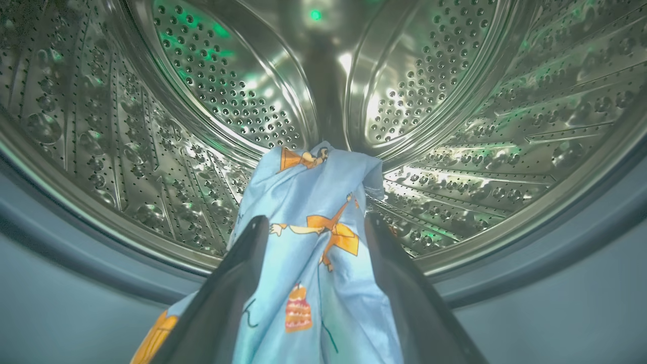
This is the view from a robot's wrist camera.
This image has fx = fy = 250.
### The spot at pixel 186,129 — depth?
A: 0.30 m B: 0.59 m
A

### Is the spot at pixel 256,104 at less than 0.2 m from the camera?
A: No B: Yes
A

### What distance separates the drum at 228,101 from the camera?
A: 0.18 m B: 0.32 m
B

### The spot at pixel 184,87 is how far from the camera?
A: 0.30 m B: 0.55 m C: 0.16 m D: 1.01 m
A

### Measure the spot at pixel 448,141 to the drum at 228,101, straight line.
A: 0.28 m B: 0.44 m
A

